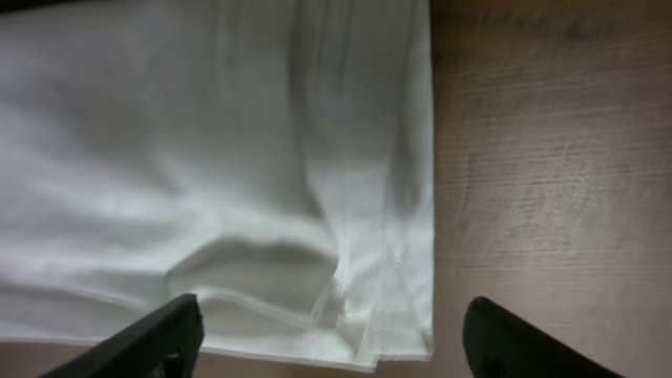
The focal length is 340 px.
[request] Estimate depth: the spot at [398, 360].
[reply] It's 17.0 cm away.
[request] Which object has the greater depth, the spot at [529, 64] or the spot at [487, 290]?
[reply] That's the spot at [487, 290].
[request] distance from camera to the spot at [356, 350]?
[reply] About 16.6 cm from the camera.
